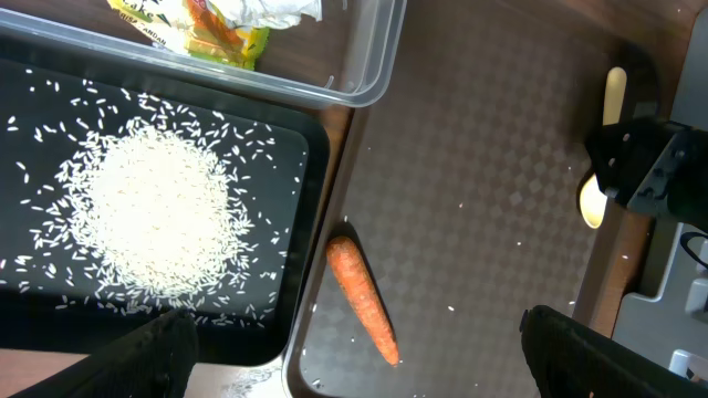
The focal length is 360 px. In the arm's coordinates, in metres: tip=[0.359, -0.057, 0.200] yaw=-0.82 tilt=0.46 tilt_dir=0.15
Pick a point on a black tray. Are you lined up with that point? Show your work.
Black tray: at (74, 330)
Where the gripper would land: (287, 220)
Gap right in the image: about -0.151 m
Gap up in the image: about -0.074 m
Image right, in the arm's axes = (cos(yaw), sin(yaw)) = (cos(-0.82), sin(-0.82)) = (0.682, -0.731)
Image up, in the arm's axes = (-sin(yaw), cos(yaw)) = (0.731, 0.682)
Move = gap right * image right + gap up * image up = -0.151 * (0.682, -0.731) + (-0.074) * (0.731, 0.682) = (-0.157, 0.060) m
New position = tip + move = (0.359, -0.057) + (-0.157, 0.060) = (0.202, 0.003) m
Length of the move = sqrt((-0.157)^2 + 0.060^2) = 0.168 m
Lined up (within 0.02 m)? 0.168 >= 0.02, so no
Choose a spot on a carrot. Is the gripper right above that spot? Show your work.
Carrot: at (345, 259)
Where the gripper would land: (287, 220)
Gap right in the image: about 0.043 m
Gap up in the image: about -0.028 m
Image right, in the arm's axes = (cos(yaw), sin(yaw)) = (cos(-0.82), sin(-0.82)) = (0.682, -0.731)
Image up, in the arm's axes = (-sin(yaw), cos(yaw)) = (0.731, 0.682)
Move = gap right * image right + gap up * image up = 0.043 * (0.682, -0.731) + (-0.028) * (0.731, 0.682) = (0.009, -0.051) m
New position = tip + move = (0.359, -0.057) + (0.009, -0.051) = (0.368, -0.108) m
Length of the move = sqrt(0.009^2 + (-0.051)^2) = 0.052 m
Lined up (within 0.02 m)? 0.052 >= 0.02, so no
